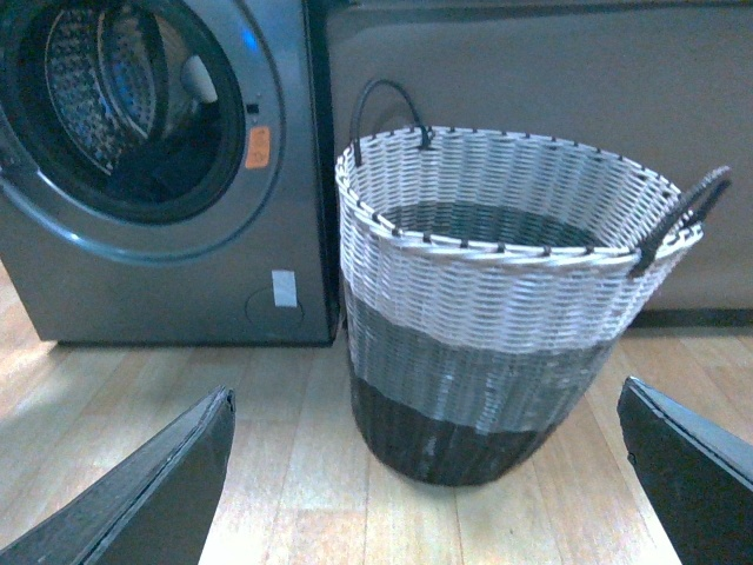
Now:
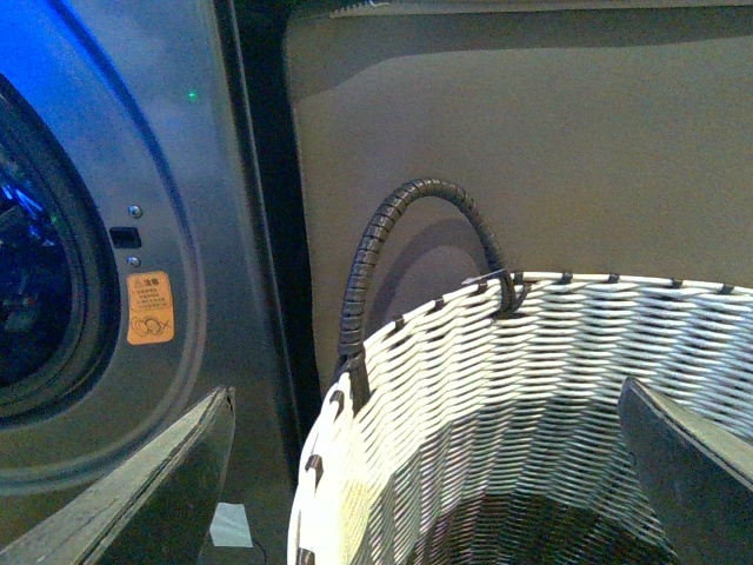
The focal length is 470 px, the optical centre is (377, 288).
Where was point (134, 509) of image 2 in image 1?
on the gripper
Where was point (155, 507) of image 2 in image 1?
on the gripper
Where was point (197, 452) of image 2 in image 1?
on the gripper
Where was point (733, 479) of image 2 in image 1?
on the gripper
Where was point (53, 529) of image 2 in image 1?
on the gripper
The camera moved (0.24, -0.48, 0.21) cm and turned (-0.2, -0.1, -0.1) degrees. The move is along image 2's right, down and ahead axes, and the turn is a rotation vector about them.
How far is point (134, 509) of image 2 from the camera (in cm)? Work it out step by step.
Same point in image 1: it moves with the camera, so can't triangulate
Estimated depth ≈ 6.6 cm
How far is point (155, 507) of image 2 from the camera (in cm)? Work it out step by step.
Same point in image 1: it moves with the camera, so can't triangulate
Estimated depth ≈ 7.0 cm
